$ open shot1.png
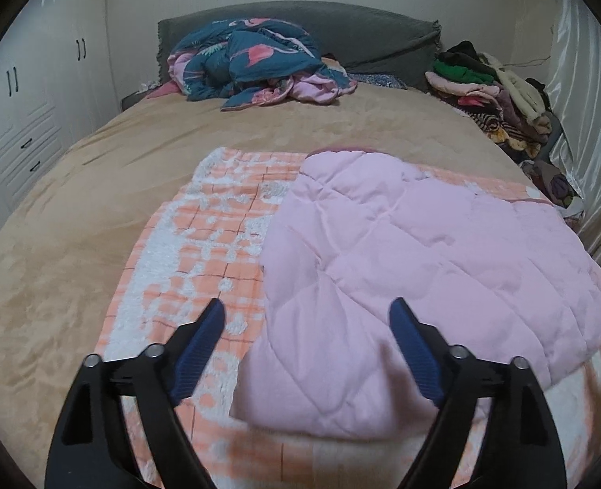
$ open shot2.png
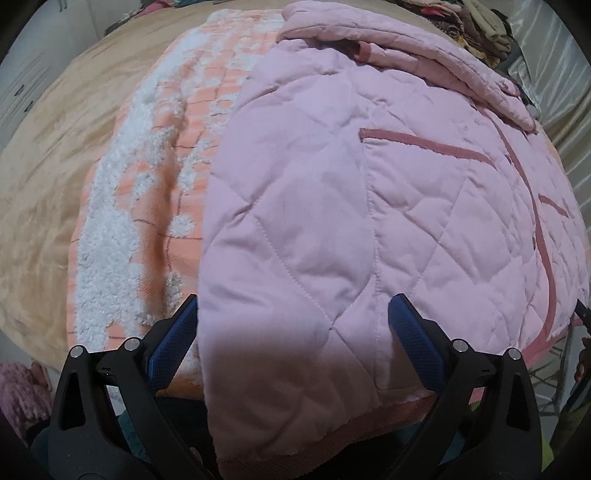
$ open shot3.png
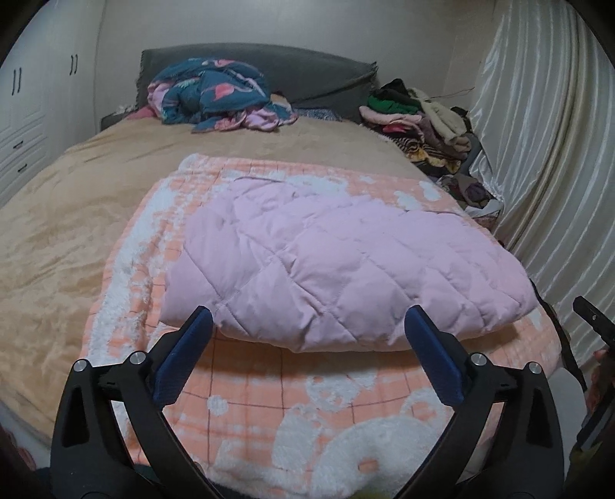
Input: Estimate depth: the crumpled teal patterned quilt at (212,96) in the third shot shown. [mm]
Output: The crumpled teal patterned quilt at (212,96) in the third shot shown has a depth from the camera of 959 mm.
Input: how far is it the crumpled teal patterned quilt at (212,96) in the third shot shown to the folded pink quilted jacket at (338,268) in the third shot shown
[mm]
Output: Measured point to point, the crumpled teal patterned quilt at (212,96) in the third shot shown and the folded pink quilted jacket at (338,268) in the third shot shown are 1178 mm apart.
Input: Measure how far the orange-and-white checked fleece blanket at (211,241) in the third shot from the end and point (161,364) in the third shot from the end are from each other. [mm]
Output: The orange-and-white checked fleece blanket at (211,241) in the third shot from the end and point (161,364) in the third shot from the end sit about 256 mm from each other.
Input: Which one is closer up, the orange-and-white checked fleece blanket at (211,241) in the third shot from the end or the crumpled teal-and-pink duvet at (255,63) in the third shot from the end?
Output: Comparing how far the orange-and-white checked fleece blanket at (211,241) in the third shot from the end and the crumpled teal-and-pink duvet at (255,63) in the third shot from the end are from the camera, the nearer is the orange-and-white checked fleece blanket.
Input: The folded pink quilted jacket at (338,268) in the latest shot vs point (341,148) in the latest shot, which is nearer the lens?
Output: Between the folded pink quilted jacket at (338,268) in the latest shot and point (341,148) in the latest shot, the one that comes first in depth is the folded pink quilted jacket at (338,268) in the latest shot.
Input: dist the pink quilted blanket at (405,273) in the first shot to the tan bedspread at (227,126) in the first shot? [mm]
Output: The 3D distance between the pink quilted blanket at (405,273) in the first shot and the tan bedspread at (227,126) in the first shot comes to 648 mm.
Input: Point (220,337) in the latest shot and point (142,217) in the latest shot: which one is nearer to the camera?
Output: Between point (142,217) in the latest shot and point (220,337) in the latest shot, the nearer to the camera turns out to be point (220,337) in the latest shot.
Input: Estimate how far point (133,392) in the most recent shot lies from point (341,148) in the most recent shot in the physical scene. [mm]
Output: The straight-line distance between point (341,148) in the most recent shot and point (133,392) in the most recent shot is 1131 mm.
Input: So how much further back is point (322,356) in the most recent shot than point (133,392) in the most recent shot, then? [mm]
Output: The front-to-back separation from point (133,392) in the most recent shot back to point (322,356) in the most recent shot is 217 mm.
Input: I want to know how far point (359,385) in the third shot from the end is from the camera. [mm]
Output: From the lens, point (359,385) in the third shot from the end is about 131 mm away.
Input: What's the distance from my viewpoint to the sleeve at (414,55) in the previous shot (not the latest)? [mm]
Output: The camera sees the sleeve at (414,55) in the previous shot (not the latest) at a depth of 179 mm.
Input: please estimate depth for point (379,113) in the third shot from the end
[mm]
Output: Seen from the camera, point (379,113) in the third shot from the end lies at a depth of 763 mm.
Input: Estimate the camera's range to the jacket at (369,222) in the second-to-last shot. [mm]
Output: From the look of it, the jacket at (369,222) in the second-to-last shot is 116 mm from the camera.
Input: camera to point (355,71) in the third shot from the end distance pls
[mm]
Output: The picture puts point (355,71) in the third shot from the end at a depth of 1359 mm.
